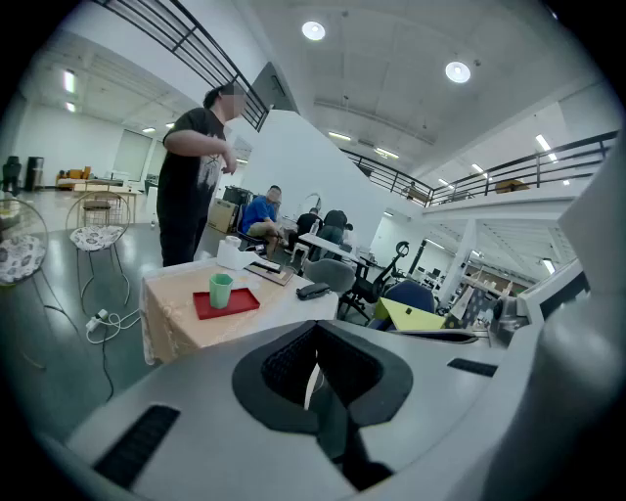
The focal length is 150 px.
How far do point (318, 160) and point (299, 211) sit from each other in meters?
1.33

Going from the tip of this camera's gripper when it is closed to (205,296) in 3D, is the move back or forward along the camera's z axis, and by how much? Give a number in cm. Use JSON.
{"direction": "forward", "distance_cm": 28.0}

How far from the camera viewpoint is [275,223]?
80.67 inches

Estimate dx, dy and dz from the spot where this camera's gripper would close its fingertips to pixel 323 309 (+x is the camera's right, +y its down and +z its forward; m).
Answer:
(0.030, 0.202, 0.482)

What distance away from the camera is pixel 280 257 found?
2801 mm

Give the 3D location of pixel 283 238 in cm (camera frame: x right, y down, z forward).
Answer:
(-46.9, -16.3, 219.7)

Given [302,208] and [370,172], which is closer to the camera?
[302,208]

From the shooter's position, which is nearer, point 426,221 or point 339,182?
point 339,182

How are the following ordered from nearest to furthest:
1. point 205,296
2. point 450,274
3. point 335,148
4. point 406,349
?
1. point 406,349
2. point 205,296
3. point 450,274
4. point 335,148

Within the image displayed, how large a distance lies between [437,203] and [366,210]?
299.7cm

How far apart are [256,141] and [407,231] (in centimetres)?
560.6

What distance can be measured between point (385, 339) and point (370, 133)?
583.4cm

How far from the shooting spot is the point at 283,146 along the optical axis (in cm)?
324.1

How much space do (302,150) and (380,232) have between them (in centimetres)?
366.3

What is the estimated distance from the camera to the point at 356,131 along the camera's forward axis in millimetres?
4103

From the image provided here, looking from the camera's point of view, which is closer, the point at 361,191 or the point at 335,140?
the point at 361,191

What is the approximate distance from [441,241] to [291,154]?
598.5cm

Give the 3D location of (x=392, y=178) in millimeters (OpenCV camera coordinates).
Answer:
(2672, -2403, 4403)

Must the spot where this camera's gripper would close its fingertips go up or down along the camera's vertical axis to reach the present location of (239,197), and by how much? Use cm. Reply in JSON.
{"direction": "up", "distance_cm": 116.7}

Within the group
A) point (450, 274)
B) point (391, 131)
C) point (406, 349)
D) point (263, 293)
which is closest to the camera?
point (406, 349)

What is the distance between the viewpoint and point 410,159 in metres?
3.98

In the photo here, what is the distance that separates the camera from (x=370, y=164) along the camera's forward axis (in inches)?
174.05

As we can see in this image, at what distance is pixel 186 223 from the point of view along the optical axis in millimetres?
660

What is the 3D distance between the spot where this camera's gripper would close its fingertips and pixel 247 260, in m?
0.65

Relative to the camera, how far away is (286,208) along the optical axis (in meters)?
3.50

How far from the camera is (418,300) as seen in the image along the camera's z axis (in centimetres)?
99.1

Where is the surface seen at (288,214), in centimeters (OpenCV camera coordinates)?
(-63.8, -83.8, 352.2)
